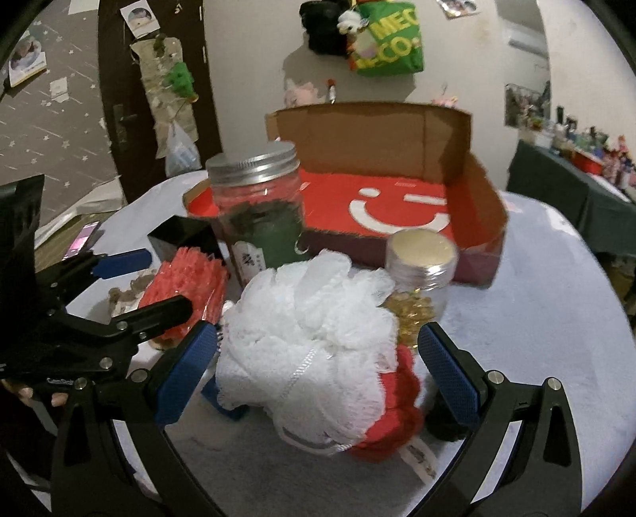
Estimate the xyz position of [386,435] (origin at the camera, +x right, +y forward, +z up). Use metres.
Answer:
(0.033, 0.089, -0.085)

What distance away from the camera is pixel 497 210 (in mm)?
167

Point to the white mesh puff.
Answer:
(310,350)

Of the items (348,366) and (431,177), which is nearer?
(348,366)

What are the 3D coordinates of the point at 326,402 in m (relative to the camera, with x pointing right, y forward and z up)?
(0.004, 0.083, -0.058)

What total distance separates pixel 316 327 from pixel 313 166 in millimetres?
420

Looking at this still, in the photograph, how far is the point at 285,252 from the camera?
14.9 centimetres

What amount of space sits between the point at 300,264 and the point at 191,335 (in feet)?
0.196

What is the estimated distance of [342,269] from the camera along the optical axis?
0.350 feet

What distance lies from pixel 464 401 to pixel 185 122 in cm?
159.8

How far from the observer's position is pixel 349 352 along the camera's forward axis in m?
0.097

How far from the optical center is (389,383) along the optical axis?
10.6 cm

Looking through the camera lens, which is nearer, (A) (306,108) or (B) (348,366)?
(B) (348,366)

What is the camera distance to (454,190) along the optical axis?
0.341m

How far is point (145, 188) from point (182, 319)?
50.71 inches

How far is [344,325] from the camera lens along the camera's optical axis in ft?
0.323

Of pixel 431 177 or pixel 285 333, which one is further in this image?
pixel 431 177

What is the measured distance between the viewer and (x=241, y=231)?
0.136 metres
